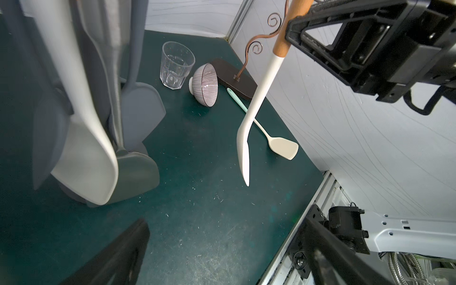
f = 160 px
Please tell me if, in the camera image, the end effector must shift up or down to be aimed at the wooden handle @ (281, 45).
up

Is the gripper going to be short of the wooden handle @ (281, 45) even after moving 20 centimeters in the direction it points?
No

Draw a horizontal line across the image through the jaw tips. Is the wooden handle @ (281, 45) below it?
No

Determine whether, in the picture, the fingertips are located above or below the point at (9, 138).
Below

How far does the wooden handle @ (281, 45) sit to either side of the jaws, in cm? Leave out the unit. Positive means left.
-5.1

